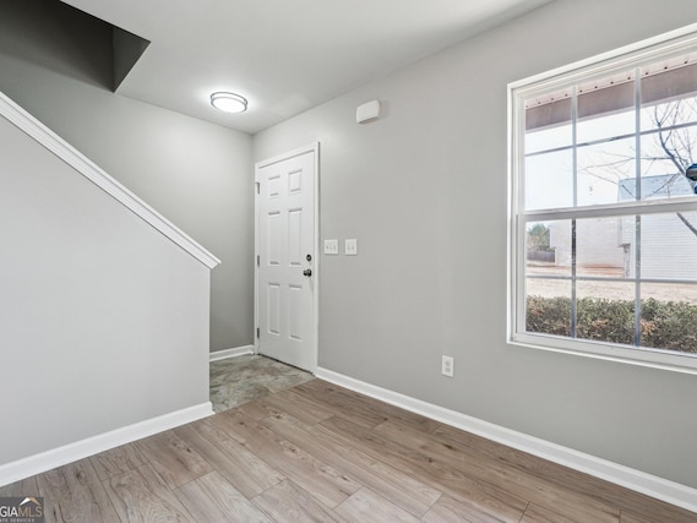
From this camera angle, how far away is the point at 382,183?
257 cm

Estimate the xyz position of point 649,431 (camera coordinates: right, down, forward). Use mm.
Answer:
(1361, 768, 1528)

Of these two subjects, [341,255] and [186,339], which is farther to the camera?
[341,255]

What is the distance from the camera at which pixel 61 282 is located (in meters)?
1.81

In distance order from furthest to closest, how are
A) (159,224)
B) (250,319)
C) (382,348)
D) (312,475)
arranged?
(250,319) → (382,348) → (159,224) → (312,475)

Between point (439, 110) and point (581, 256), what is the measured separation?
48.3 inches

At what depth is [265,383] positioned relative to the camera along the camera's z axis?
2884 millimetres

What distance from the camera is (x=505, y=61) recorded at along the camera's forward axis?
1.95 metres

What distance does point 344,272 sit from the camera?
112 inches

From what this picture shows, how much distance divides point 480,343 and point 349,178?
1.59 metres

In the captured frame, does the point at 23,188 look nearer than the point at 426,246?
Yes

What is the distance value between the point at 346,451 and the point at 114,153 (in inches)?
116

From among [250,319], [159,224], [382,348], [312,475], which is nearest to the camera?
[312,475]

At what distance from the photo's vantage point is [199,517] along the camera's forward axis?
1434 millimetres

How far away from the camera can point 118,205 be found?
1.98m

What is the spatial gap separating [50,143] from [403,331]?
2253 mm

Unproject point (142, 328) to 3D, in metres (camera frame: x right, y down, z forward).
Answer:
(-1.21, 0.40, 2.08)

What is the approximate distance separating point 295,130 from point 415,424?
8.82 feet

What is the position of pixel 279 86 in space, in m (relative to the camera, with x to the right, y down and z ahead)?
(-0.54, -1.38, 2.76)

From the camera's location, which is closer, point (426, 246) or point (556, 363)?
point (556, 363)

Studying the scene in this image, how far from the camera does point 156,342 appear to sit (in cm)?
213

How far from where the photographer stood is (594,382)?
65.8 inches

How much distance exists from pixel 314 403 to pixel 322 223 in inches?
57.4
